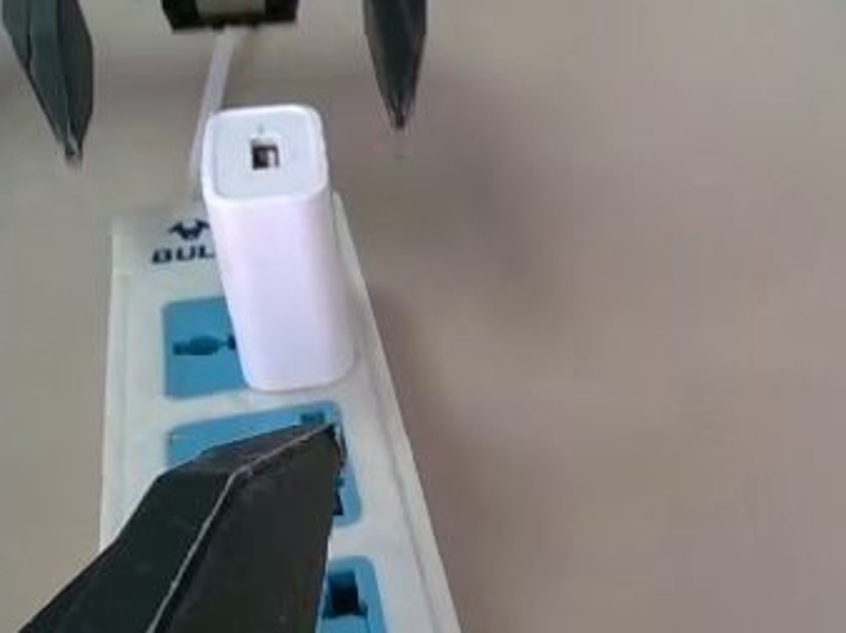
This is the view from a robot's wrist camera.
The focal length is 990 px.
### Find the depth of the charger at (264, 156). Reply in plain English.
I'd say 7.8 inches.

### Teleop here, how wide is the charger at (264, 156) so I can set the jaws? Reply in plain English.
0.9 inches or so.

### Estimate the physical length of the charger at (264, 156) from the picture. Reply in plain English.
That's around 2.3 inches.

